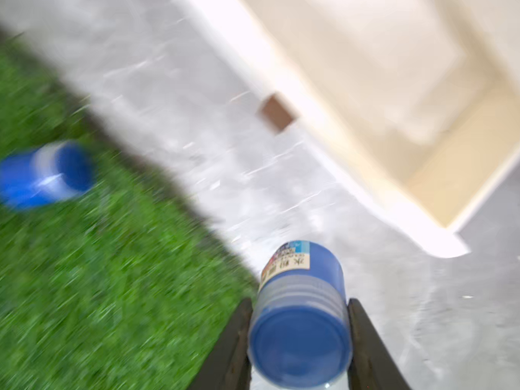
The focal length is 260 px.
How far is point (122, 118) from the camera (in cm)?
19.1
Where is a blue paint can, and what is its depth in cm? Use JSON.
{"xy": [300, 351], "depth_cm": 7.3}
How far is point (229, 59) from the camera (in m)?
0.200
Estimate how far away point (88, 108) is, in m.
0.187
